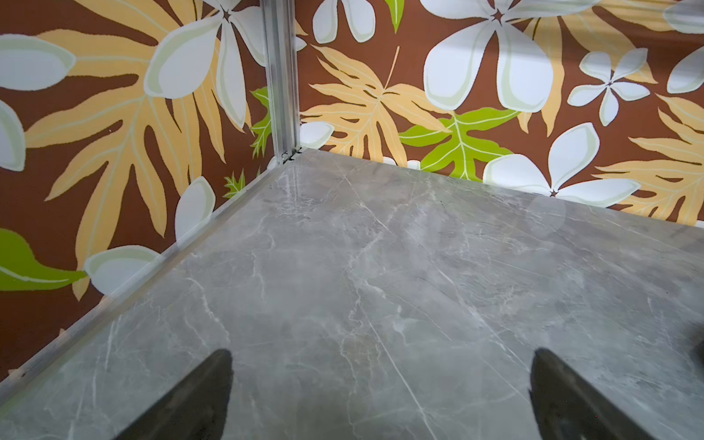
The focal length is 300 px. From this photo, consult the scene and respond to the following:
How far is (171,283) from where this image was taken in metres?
0.299

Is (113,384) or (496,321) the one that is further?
(496,321)

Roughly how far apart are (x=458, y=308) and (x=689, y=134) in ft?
1.393

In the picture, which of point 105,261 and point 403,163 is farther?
point 403,163

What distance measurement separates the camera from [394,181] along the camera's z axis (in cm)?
45.6

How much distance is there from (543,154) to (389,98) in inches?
10.33

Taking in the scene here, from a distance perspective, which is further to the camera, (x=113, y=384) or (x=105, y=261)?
(x=105, y=261)

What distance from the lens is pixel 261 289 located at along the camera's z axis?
0.294 meters

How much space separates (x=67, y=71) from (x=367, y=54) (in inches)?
13.75

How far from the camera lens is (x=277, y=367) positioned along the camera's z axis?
23.8 centimetres

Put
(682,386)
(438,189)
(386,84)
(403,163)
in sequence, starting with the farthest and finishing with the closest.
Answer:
1. (403,163)
2. (386,84)
3. (438,189)
4. (682,386)

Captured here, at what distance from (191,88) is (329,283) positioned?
27.1 cm

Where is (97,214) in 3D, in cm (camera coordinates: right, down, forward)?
(-23.4, -0.6, 30.6)

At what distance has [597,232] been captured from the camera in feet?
1.219

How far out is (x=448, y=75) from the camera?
435 millimetres

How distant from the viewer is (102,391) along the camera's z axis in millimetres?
227

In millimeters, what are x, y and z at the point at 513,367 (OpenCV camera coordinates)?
(130, 109, 236)

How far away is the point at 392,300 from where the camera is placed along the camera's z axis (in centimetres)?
28.6

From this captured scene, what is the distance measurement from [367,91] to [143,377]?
0.433 meters

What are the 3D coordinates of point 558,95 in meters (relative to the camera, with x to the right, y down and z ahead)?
(0.300, -0.169, 0.399)

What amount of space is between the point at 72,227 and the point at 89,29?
0.157 metres

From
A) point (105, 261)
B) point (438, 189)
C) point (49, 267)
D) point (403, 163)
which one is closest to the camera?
point (49, 267)

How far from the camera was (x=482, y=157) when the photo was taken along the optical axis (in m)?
0.483
